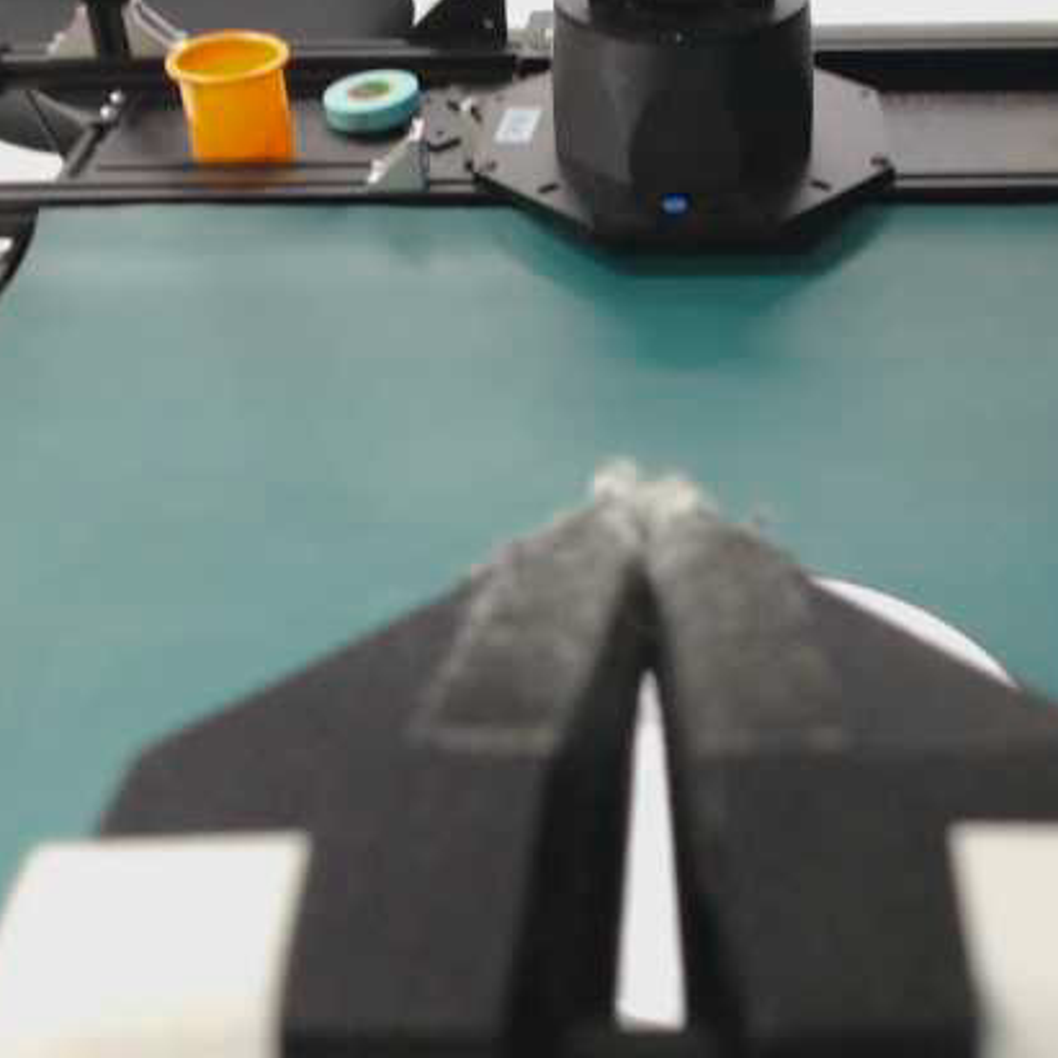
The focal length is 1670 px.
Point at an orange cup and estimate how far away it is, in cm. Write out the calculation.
Pixel: (227, 73)
Edge pixels: (229, 32), (229, 160)
Apparent span = 160 - 32 = 128 px
True span ≈ 6.6 cm
Distance from the camera = focal length × true span / apparent span = 1670 × 6.6 / 128 = 86.1 cm
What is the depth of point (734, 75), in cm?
73.5
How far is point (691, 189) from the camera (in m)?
0.764
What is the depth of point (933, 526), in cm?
60.2
